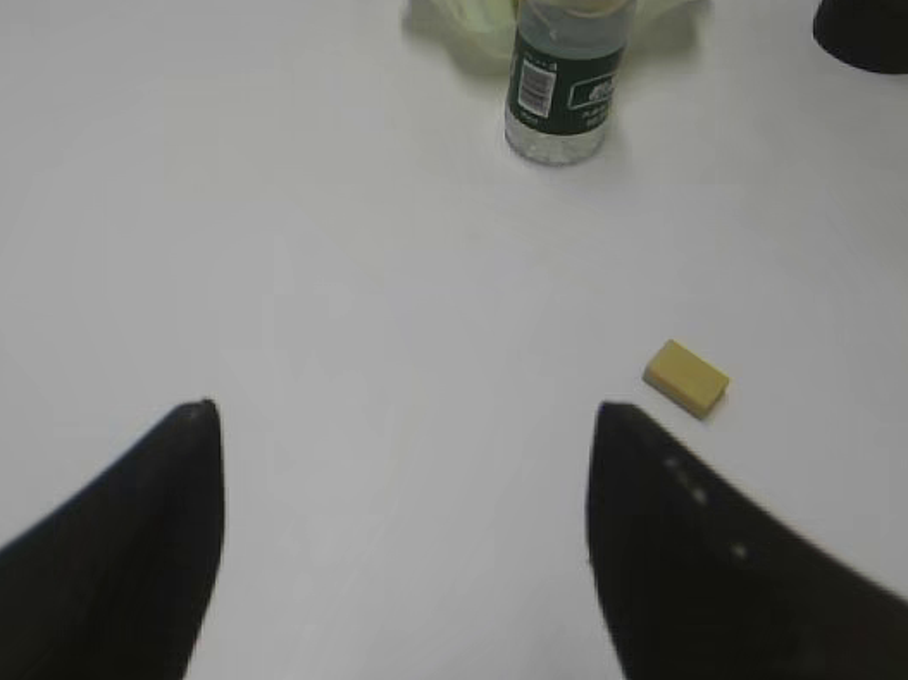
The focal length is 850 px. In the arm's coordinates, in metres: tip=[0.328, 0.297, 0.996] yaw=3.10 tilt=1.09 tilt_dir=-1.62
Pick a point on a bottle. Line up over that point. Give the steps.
Bottle: at (578, 7)
Going straight down, the gripper lands: below the image
Offset right in the image ≈ 0.089 m
Offset up in the image ≈ 0.304 m
Image right, in the arm's axes = (cos(yaw), sin(yaw)) = (cos(3.10), sin(3.10)) = (-0.999, 0.042)
Image up, in the arm's axes = (-sin(yaw), cos(yaw)) = (-0.042, -0.999)
Move = offset right · image right + offset up · image up = 0.089 · (-0.999, 0.042) + 0.304 · (-0.042, -0.999) = (-0.102, -0.300) m
Target = tip + move = (0.328, 0.297) + (-0.102, -0.300) = (0.226, -0.003) m
Length of the move = √((-0.102)² + (-0.300)²) = 0.317 m
Lined up already (within 0.02 m)? 0.317 ≥ 0.02, so no
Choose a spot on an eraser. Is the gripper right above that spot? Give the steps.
Eraser: at (677, 370)
Going straight down, the gripper lands: below the image
Offset right in the image ≈ 0.130 m
Offset up in the image ≈ 0.156 m
Image right, in the arm's axes = (cos(yaw), sin(yaw)) = (cos(3.10), sin(3.10)) = (-0.999, 0.042)
Image up, in the arm's axes = (-sin(yaw), cos(yaw)) = (-0.042, -0.999)
Move = offset right · image right + offset up · image up = 0.130 · (-0.999, 0.042) + 0.156 · (-0.042, -0.999) = (-0.136, -0.150) m
Target = tip + move = (0.328, 0.297) + (-0.136, -0.150) = (0.192, 0.147) m
Length of the move = √((-0.136)² + (-0.150)²) = 0.202 m
Lined up (within 0.02 m)? 0.202 ≥ 0.02, so no
